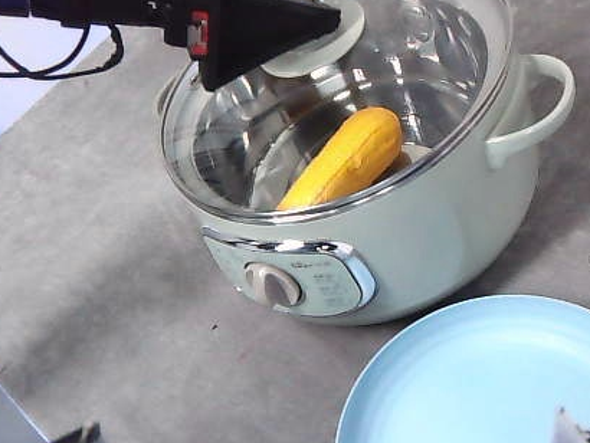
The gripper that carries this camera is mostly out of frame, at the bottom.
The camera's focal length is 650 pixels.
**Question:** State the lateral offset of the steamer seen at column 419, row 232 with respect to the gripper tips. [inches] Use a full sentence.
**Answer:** The left/right gap between the gripper fingers and the steamer seen at column 419, row 232 measures 2.0 inches to the right.

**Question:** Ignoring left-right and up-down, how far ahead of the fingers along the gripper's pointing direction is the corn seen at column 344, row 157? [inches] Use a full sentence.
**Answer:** The approach-axis offset between the TCP and the corn seen at column 344, row 157 is 13.6 inches.

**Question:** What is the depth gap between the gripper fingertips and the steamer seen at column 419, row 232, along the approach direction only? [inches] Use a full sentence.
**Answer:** Only counting the approach direction, the steamer seen at column 419, row 232 is forward of the fingertip plane by 10.1 inches.

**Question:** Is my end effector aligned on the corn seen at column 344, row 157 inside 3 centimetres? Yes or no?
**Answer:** yes

